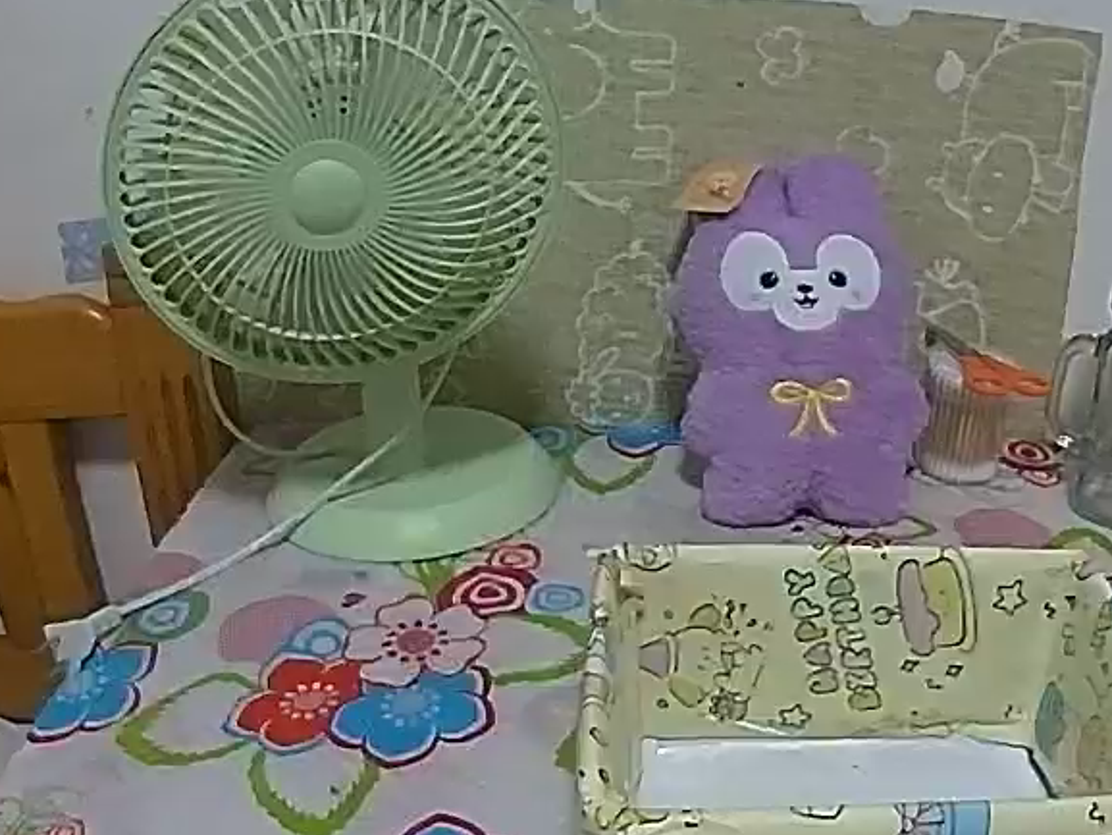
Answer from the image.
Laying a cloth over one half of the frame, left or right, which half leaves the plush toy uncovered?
left
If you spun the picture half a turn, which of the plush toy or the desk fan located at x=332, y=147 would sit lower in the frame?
the desk fan
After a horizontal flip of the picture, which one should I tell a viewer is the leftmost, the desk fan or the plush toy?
the plush toy
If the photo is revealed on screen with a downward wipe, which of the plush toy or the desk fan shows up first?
the desk fan
